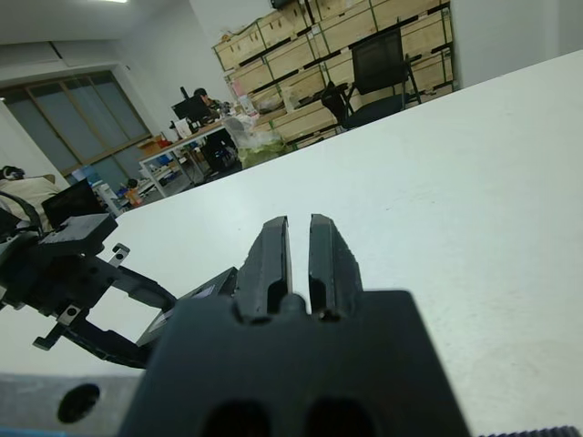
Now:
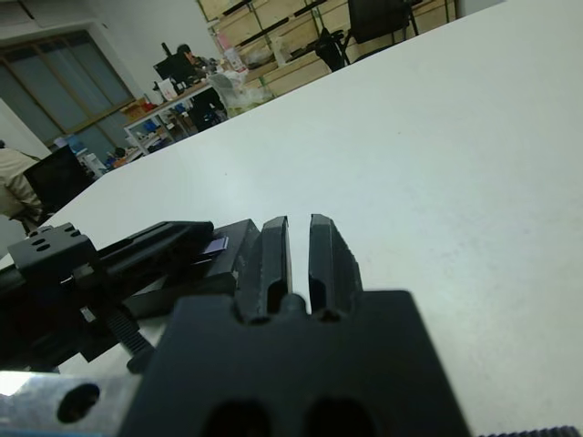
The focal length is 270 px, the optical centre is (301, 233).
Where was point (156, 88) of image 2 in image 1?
[172, 127]
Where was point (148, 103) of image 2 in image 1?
[164, 140]
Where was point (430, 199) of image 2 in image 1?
[409, 273]
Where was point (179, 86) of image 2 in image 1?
[194, 124]
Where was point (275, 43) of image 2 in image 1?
[285, 92]
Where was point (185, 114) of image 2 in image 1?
[197, 149]
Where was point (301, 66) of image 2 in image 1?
[307, 113]
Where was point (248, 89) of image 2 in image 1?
[258, 132]
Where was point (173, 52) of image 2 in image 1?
[190, 95]
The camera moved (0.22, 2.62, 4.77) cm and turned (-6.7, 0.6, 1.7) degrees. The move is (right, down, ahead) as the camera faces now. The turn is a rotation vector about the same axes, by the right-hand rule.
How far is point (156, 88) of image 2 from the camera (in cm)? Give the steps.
Match in image 1: (172, 127)
Lens distortion: small
Corrected for the turn = (172, 127) rotated by (6.7, -0.6, -1.7) degrees = (158, 92)
Disparity in y = 92 - 88 = 4 px, too small to triangulate
Depth: about 329.6 cm
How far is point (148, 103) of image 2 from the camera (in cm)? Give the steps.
Match in image 1: (164, 140)
Lens distortion: small
Corrected for the turn = (164, 140) rotated by (6.7, -0.6, -1.7) degrees = (150, 107)
Disparity in y = 107 - 103 = 4 px, too small to triangulate
Depth: about 334.1 cm
